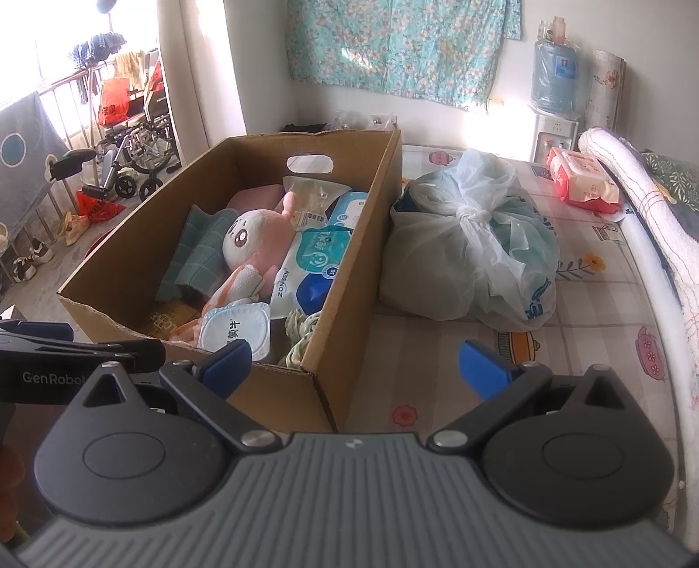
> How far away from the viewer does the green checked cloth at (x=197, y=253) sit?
36.1 cm.
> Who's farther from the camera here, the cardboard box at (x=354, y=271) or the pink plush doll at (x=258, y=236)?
The pink plush doll.
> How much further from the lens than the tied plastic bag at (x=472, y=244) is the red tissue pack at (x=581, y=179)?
15.2 cm.
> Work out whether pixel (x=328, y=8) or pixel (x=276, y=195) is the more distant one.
Pixel (x=328, y=8).
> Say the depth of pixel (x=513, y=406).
6.5 cm.
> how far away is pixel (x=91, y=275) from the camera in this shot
26.6 cm.
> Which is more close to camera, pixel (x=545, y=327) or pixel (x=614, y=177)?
Pixel (x=545, y=327).
